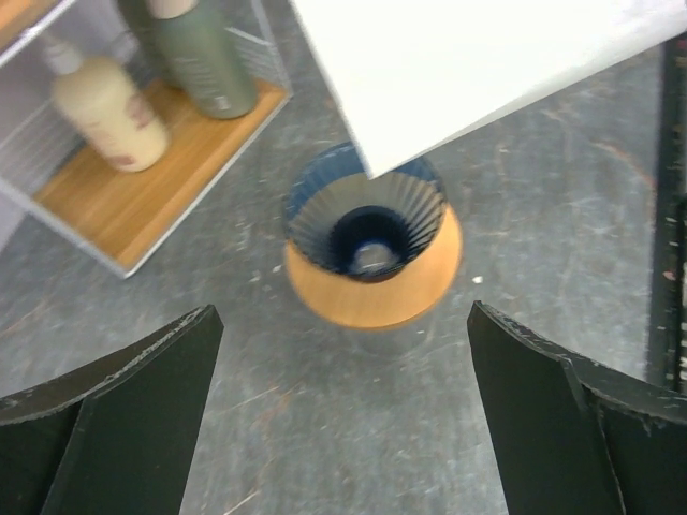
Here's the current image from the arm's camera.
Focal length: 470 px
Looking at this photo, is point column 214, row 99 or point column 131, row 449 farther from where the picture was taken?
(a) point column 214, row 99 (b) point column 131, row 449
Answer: (a) point column 214, row 99
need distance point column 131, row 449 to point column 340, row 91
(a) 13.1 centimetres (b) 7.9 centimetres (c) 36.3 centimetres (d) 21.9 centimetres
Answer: (a) 13.1 centimetres
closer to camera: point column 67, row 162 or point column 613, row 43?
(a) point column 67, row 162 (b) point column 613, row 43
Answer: (b) point column 613, row 43
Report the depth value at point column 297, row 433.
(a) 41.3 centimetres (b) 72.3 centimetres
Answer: (a) 41.3 centimetres
